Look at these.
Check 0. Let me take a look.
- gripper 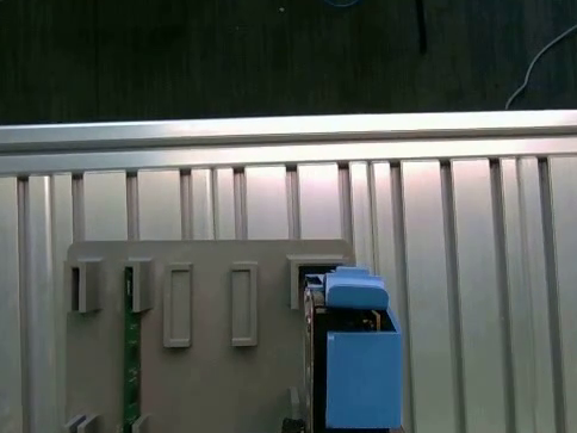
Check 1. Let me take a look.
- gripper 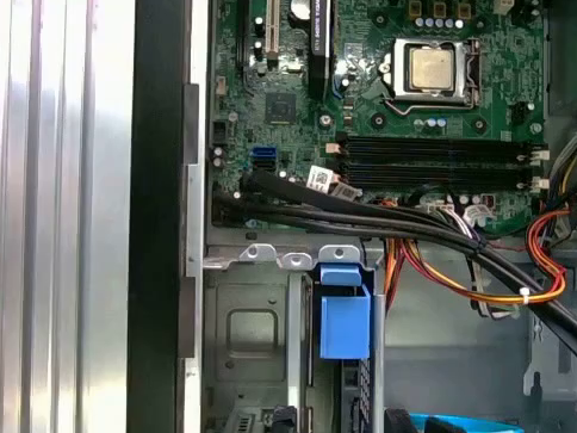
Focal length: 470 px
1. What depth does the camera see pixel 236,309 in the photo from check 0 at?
334 mm
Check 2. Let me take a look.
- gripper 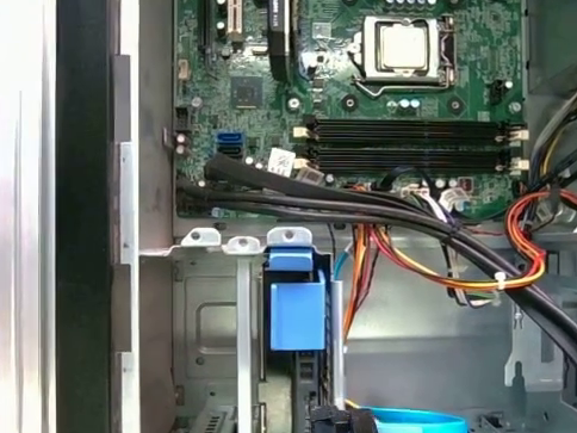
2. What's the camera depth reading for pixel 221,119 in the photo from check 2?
330 mm
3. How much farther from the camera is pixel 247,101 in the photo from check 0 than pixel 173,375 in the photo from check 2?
870 mm
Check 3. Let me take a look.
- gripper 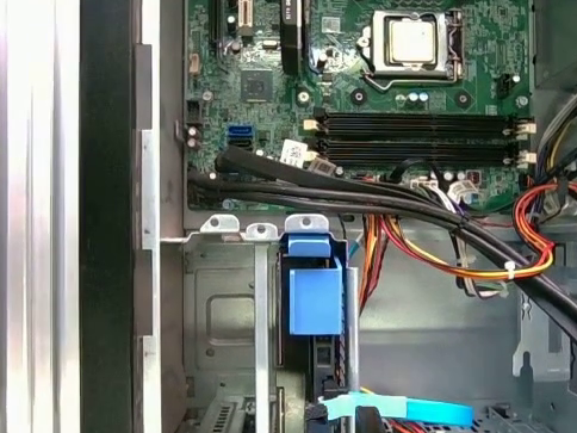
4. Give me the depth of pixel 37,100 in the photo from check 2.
348 mm
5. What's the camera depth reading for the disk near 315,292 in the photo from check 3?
186 mm
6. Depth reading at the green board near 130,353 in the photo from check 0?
321 mm
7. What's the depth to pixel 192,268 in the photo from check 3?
339 mm
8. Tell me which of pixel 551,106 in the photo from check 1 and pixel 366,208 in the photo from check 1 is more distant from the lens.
pixel 551,106 in the photo from check 1
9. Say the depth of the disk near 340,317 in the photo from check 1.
196 mm
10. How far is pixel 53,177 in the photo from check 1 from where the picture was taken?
358 mm
